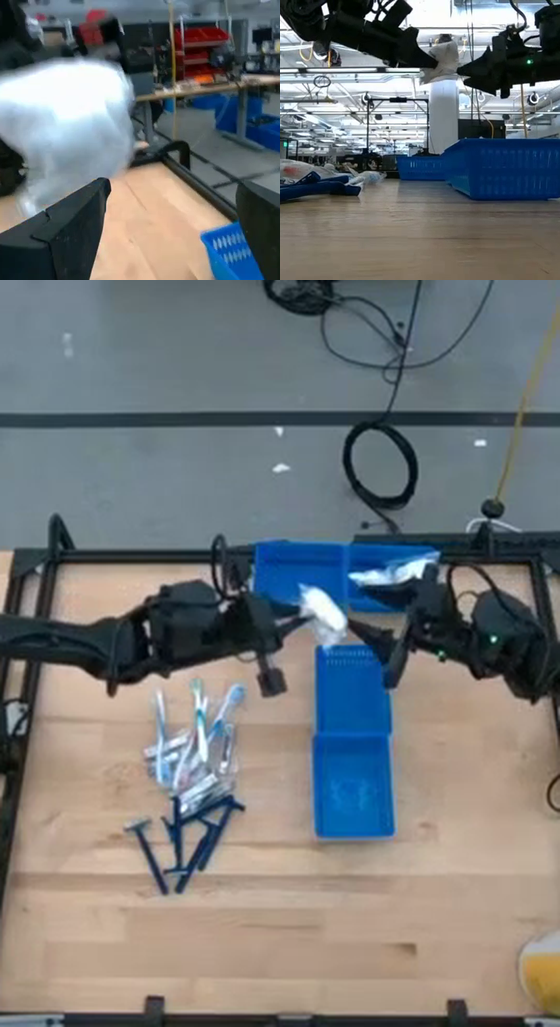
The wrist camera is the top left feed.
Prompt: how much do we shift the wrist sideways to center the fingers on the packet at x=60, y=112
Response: Maybe 4.4 cm left.

